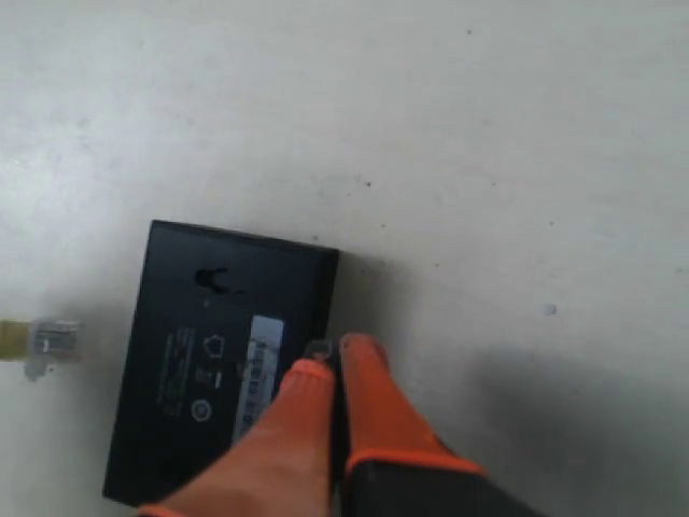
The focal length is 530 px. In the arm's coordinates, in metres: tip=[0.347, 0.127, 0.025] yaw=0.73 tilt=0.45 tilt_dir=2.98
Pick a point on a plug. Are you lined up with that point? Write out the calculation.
Plug: pixel (54, 336)
Spot straight below the gripper: (377, 341)
Gap right in the image ≈ -0.112 m
Gap up in the image ≈ -0.006 m
Image right, in the arm's axes = (cos(yaw), sin(yaw)) = (cos(0.73), sin(0.73)) = (0.745, 0.667)
Image up, in the arm's axes = (-sin(yaw), cos(yaw)) = (-0.667, 0.745)
Move = gap right × image right + gap up × image up = -0.112 × (0.745, 0.667) + (-0.006) × (-0.667, 0.745) = (-0.079, -0.079) m
Target = tip + move = (0.347, 0.127) + (-0.079, -0.079) = (0.268, 0.048) m
Length of the move = √((-0.079)² + (-0.079)²) = 0.112 m
Lined up (within 0.02 m)? 0.112 ≥ 0.02, so no
